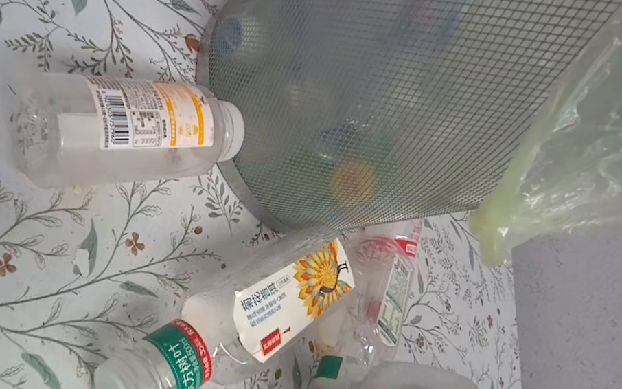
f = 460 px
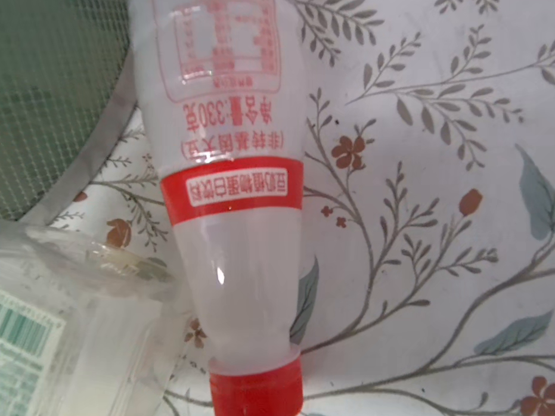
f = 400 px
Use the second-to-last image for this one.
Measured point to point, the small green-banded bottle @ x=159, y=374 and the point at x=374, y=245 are 26.2 centimetres apart.
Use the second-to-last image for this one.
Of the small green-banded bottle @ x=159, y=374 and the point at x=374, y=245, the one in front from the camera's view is the small green-banded bottle @ x=159, y=374.
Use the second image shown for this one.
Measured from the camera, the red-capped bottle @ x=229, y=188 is 11.3 centimetres away.
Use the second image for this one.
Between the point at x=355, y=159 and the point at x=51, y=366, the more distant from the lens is the point at x=355, y=159.
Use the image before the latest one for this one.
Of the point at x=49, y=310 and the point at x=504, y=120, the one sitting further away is the point at x=504, y=120.
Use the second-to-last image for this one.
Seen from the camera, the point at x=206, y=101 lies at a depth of 29.7 centimetres.
